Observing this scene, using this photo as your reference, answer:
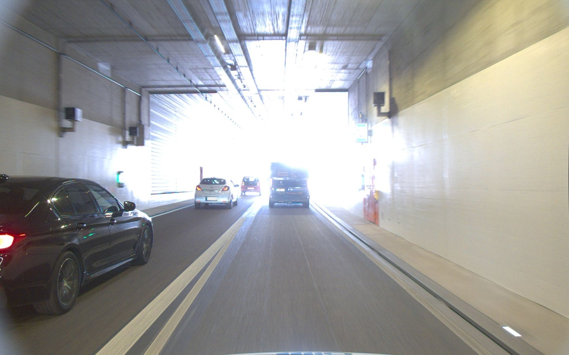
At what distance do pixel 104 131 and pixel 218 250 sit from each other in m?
8.10

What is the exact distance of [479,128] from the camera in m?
7.43

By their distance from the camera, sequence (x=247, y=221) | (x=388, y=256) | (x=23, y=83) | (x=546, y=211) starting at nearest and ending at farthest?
(x=546, y=211) → (x=388, y=256) → (x=23, y=83) → (x=247, y=221)

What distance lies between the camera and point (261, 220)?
52.9 feet

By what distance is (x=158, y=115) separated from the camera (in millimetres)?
22337

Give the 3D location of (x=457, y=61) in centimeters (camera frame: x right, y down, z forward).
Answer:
(292, -187, 831)

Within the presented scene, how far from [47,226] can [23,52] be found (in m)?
7.78

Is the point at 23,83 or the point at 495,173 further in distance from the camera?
the point at 23,83

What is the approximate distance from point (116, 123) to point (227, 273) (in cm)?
1115

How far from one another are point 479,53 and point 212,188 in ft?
49.5

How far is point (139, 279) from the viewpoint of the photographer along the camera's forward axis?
7.06 meters

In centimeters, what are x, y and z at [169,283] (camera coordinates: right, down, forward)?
(-172, 149, 688)

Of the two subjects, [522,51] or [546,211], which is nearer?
[546,211]

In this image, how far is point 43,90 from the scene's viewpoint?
38.9 feet

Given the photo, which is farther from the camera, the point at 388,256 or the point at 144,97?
the point at 144,97

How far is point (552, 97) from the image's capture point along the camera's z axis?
5491 millimetres

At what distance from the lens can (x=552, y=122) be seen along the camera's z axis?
18.0 feet

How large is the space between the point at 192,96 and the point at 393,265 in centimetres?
1568

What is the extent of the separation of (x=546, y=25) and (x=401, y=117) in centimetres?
641

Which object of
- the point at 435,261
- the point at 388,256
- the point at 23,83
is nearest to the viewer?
the point at 435,261

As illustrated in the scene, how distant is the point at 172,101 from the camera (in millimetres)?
22847

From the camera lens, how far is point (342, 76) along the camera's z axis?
18.3 metres

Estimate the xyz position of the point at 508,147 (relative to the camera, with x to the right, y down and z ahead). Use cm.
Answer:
(299, -36, 652)
